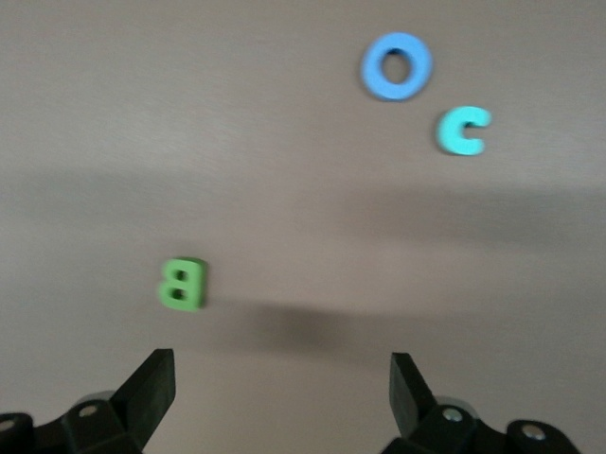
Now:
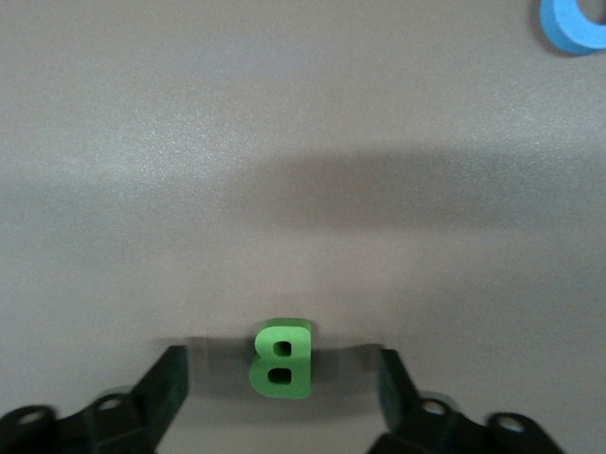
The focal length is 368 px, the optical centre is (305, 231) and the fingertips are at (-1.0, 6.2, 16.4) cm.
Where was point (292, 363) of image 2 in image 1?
[186, 286]
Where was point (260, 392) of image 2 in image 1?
[164, 304]
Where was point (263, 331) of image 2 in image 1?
[167, 261]
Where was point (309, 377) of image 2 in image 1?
[197, 298]
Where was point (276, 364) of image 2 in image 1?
[176, 285]
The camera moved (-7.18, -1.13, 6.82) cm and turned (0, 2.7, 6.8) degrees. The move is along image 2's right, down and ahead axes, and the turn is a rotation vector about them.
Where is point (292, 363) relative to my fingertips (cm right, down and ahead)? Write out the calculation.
Same point in image 1: (186, 286)
Lens distortion: small
With the camera's turn undone = (186, 286) rotated by (0, -2.7, -6.8) degrees = (174, 302)
Parallax in x = 174 - 292 = -118 px
Pixels from centre = 174 - 305 = -131 px
Depth = (focal length * move right - pixels from centre * move ahead) / parallax = (368 * (-7.18) - (-131) * 6.82) / (-118) = (-2642.24 - (-893.42)) / (-118) = -1748.82 / (-118) = 14.8 cm
Right of the camera = (x - centre x) * depth / focal length = (292 - 305) * 14.8 / 368 = -0.5 cm
Down from the camera = (y - centre y) * depth / focal length = (363 - 231) * 14.8 / 368 = 5.3 cm
From the fingertips = (right, down, depth) - fingertips = (-0.5, 5.3, 14.8) - (-1.0, 6.2, 16.4) = (0.5, -0.9, -1.6) cm
Between the fingers? yes
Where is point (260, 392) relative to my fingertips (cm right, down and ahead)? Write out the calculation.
Same point in image 1: (164, 304)
Lens distortion: small
With the camera's turn undone = (164, 304) rotated by (0, -2.7, -6.8) degrees = (154, 323)
Parallax in x = 154 - 260 = -106 px
Pixels from centre = 154 - 305 = -151 px
Depth = (focal length * move right - pixels from centre * move ahead) / parallax = (368 * (-7.18) - (-151) * 6.82) / (-106) = (-2642.24 - (-1029.82)) / (-106) = -1612.42 / (-106) = 15.2 cm
Right of the camera = (x - centre x) * depth / focal length = (260 - 305) * 15.2 / 368 = -1.9 cm
Down from the camera = (y - centre y) * depth / focal length = (392 - 231) * 15.2 / 368 = 6.6 cm
From the fingertips = (right, down, depth) - fingertips = (-1.9, 6.6, 15.2) - (-1.0, 6.2, 16.4) = (-0.9, 0.4, -1.2) cm
Between the fingers? yes
